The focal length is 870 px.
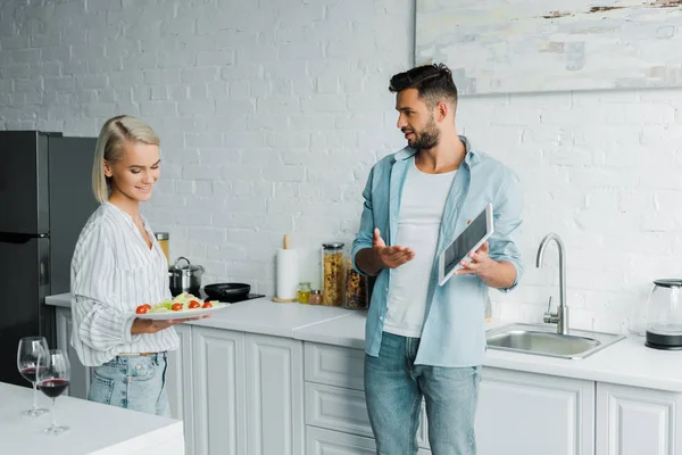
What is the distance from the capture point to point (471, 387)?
2.73 metres

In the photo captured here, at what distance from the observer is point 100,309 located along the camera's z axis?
2438 mm

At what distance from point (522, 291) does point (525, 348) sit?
0.82 feet

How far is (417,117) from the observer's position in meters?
2.82

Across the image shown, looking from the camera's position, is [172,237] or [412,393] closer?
[412,393]

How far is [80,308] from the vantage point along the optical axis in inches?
97.5

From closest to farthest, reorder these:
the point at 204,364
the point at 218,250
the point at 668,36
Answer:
the point at 668,36 < the point at 204,364 < the point at 218,250

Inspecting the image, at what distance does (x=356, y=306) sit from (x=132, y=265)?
1502 mm

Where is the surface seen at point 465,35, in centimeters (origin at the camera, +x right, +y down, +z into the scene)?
(50, -77, 352)

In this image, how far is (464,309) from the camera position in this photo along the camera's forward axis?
108 inches

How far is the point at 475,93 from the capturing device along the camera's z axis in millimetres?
3520

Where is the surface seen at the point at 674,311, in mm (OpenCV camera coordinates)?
(1176, 295, 3078)

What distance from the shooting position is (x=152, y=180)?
8.47ft

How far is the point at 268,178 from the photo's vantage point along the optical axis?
4242 millimetres

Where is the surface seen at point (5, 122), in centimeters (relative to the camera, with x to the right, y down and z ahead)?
(-202, -63, 524)

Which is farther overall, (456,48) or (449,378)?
(456,48)

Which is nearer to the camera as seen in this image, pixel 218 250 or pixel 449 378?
pixel 449 378

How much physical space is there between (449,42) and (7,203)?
2306mm

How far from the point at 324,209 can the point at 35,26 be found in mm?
2241

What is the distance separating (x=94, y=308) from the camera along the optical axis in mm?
2438

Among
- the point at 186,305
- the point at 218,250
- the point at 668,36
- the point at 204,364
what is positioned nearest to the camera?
the point at 186,305

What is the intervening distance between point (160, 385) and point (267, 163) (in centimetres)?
183

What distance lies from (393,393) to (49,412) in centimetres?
110
